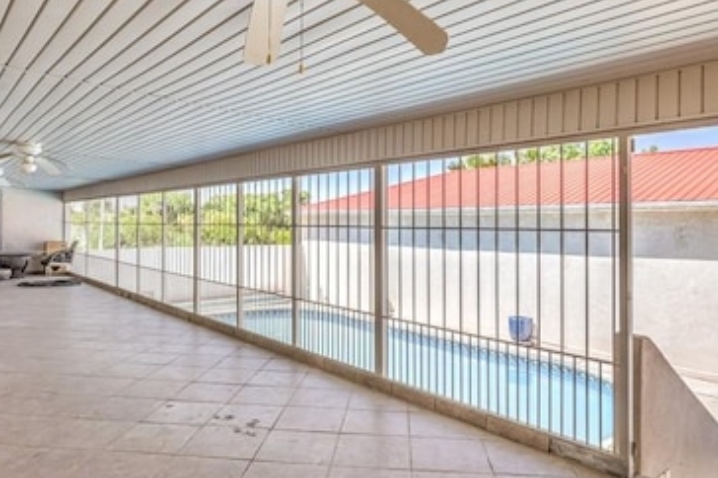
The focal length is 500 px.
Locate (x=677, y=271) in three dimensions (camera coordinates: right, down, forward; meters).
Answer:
(4.31, 0.45, 6.83)

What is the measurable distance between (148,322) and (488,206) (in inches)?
227

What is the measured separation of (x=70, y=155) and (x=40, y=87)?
354cm

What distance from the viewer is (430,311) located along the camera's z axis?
185 inches

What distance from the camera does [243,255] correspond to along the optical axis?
22.8 feet

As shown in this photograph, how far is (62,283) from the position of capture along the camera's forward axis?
1203cm

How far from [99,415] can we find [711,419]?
15.7ft

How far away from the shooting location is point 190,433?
3.57 metres

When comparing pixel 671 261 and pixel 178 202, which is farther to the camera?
pixel 178 202

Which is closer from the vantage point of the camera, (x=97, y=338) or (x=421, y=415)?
(x=421, y=415)

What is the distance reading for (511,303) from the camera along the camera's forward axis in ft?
19.0

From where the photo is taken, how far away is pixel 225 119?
4631 mm

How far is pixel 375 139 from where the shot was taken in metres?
4.82

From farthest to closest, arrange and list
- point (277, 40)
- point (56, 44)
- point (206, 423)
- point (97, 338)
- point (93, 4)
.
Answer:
point (97, 338), point (206, 423), point (56, 44), point (93, 4), point (277, 40)

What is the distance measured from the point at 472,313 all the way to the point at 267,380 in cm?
227

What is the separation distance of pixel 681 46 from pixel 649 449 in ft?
7.88

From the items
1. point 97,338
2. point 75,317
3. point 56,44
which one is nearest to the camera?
point 56,44

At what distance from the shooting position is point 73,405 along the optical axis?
4.06 m

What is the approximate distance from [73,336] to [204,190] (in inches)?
106

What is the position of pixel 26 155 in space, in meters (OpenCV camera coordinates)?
(-4.13, -1.03, 6.24)

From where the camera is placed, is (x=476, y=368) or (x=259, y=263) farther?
(x=259, y=263)

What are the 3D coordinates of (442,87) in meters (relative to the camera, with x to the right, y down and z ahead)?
(0.58, -1.04, 3.52)

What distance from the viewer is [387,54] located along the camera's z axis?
287 cm
